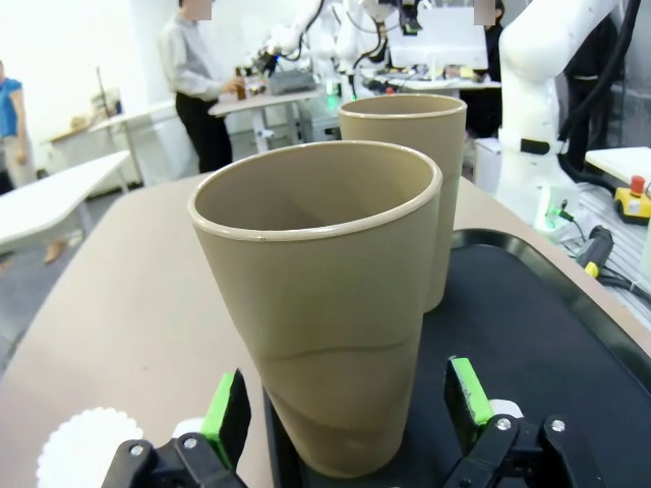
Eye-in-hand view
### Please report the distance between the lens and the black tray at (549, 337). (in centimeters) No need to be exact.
24

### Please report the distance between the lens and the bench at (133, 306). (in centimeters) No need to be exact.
34

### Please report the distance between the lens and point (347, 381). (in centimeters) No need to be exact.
12

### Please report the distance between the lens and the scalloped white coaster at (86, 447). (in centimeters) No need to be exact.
20

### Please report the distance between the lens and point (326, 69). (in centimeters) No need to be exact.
248

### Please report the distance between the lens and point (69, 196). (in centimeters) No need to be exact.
81

